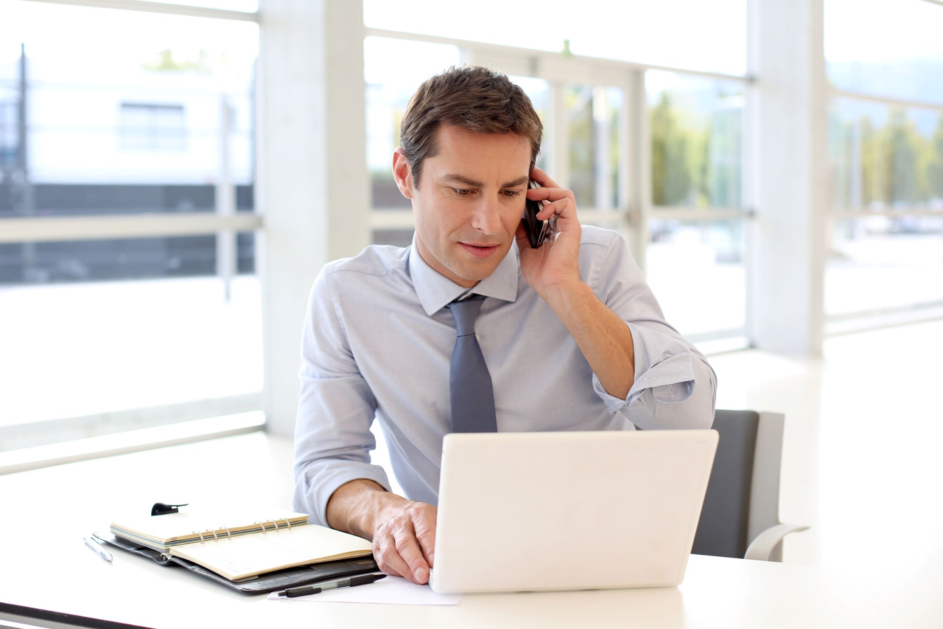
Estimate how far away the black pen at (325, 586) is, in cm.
295.0
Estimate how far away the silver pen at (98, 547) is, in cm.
307.9
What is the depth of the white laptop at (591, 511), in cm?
286.5
